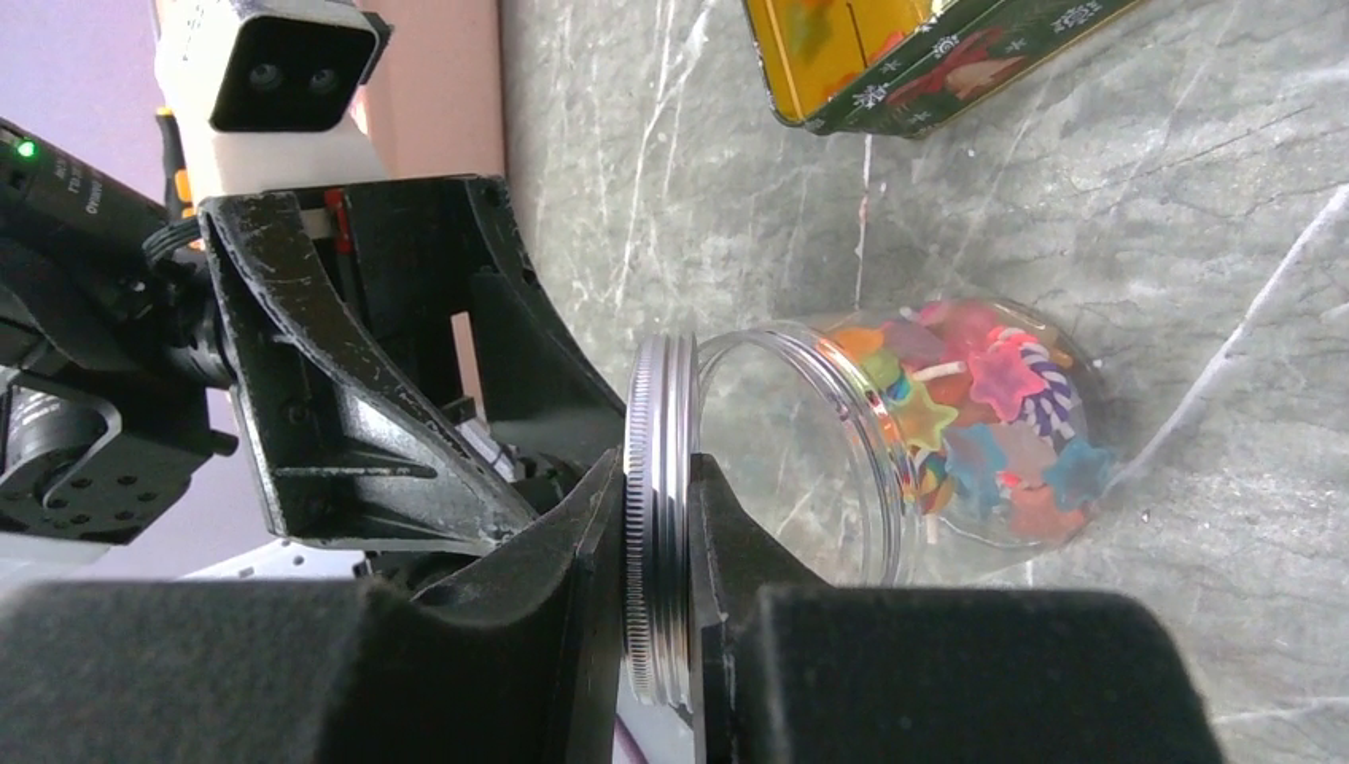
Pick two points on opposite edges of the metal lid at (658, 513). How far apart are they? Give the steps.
Actual span ≈ 7.5 cm
Opposite edges: (652, 704), (664, 337)
Span in pixels = sqrt((664 - 652)^2 + (704 - 337)^2) = 367 px
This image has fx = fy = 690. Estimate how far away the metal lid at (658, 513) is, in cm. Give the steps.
Distance from the camera = focal length * actual span / span in pixels = 690 * 7.5 / 367 = 14.1 cm
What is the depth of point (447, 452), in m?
0.166
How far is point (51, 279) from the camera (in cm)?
21.4
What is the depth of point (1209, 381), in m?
0.172
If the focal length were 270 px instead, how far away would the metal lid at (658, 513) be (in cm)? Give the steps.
Distance from the camera = focal length * actual span / span in pixels = 270 * 7.5 / 367 = 5.5 cm
